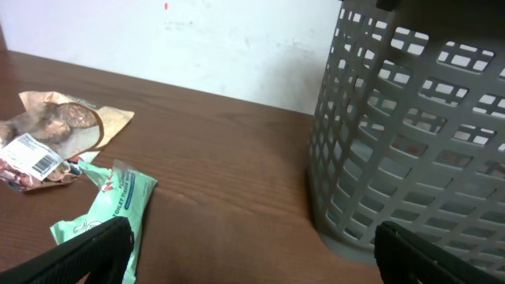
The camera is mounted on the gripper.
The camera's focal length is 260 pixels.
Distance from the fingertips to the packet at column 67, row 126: 367 millimeters.
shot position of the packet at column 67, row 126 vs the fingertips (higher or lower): Higher.
